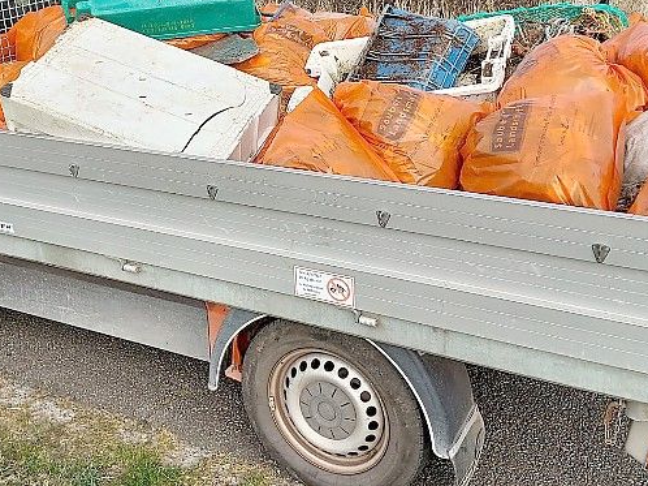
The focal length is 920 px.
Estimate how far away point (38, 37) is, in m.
4.125
